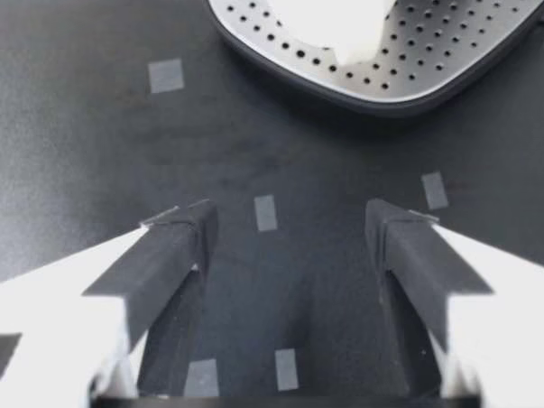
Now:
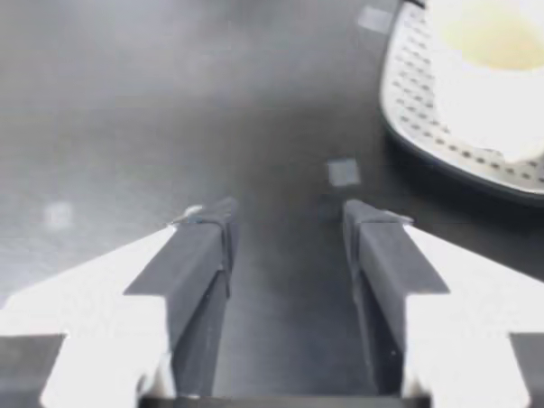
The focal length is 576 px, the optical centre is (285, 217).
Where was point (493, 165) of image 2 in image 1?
[331, 68]
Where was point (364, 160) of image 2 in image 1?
[191, 60]
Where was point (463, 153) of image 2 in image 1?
[297, 53]
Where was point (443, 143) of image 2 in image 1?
[274, 39]
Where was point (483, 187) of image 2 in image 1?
[321, 94]
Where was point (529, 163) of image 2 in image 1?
[373, 65]
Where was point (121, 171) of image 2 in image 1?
out of view
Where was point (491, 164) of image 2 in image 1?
[329, 67]
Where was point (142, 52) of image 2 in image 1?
out of view
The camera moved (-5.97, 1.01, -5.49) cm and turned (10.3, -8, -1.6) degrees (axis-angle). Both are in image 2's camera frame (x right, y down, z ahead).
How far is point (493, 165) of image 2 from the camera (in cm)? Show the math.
Same point in image 1: (331, 68)
Lens distortion: small
Without the rotation = (331, 68) rotated by (-10.3, 8, 1.6) degrees = (414, 175)
Shift in x = 414 - 493 = -79 px
Pixels from centre = 414 - 285 = 129 px
Depth = (focal length · move right - pixels from centre · move ahead) / shift = (576 · (-5.97) - 129 · (-5.49)) / (-79) = (-3438.72 - (-708.21)) / (-79) = -2730.51 / (-79) = 34.6 cm
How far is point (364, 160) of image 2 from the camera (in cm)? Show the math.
Same point in image 1: (191, 60)
Lens distortion: small
Without the rotation = (191, 60) rotated by (-10.3, 8, 1.6) degrees = (277, 167)
Shift in x = 277 - 364 = -87 px
Pixels from centre = 277 - 285 = -8 px
Depth = (focal length · move right - pixels from centre · move ahead) / shift = (576 · (-5.97) - (-8) · (-5.49)) / (-87) = (-3438.72 - 43.92) / (-87) = -3482.64 / (-87) = 40.0 cm
